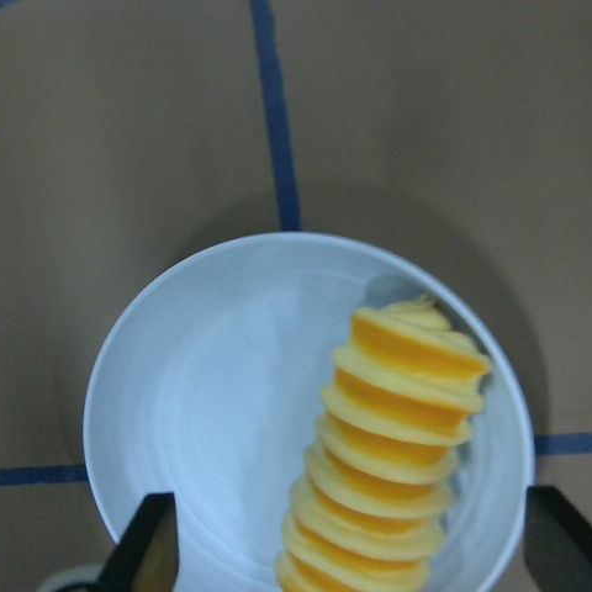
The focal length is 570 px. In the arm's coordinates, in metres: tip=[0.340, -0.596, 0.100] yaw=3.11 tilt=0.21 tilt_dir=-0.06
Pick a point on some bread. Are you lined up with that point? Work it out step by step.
Bread: at (387, 444)
Going straight down, the gripper lands at: (370, 428)
Error right in the image ≈ 0.007 m
Error up in the image ≈ -0.007 m
Image right, in the arm's axes = (cos(yaw), sin(yaw)) = (cos(3.11), sin(3.11)) = (-1.000, 0.032)
Image up, in the arm's axes = (-sin(yaw), cos(yaw)) = (-0.032, -1.000)
Move = error right * image right + error up * image up = 0.007 * (-1.000, 0.032) + (-0.007) * (-0.032, -1.000) = (-0.007, 0.007) m
New position = tip + move = (0.340, -0.596) + (-0.007, 0.007) = (0.333, -0.589) m
Length of the move = sqrt((-0.007)^2 + 0.007^2) = 0.010 m
Lined up (within 0.02 m)? 0.010 < 0.02, so yes
